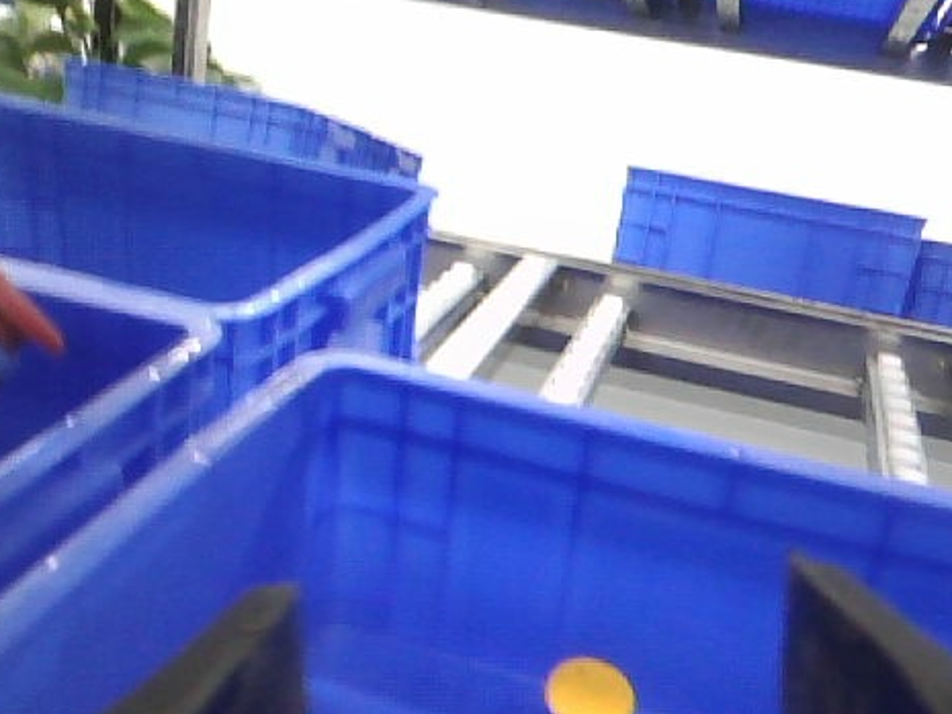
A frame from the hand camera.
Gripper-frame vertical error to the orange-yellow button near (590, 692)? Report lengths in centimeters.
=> down: 20.9
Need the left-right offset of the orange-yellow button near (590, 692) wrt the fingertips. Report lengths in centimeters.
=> right: 2.4
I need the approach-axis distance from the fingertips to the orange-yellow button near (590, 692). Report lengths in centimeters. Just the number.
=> 25.9
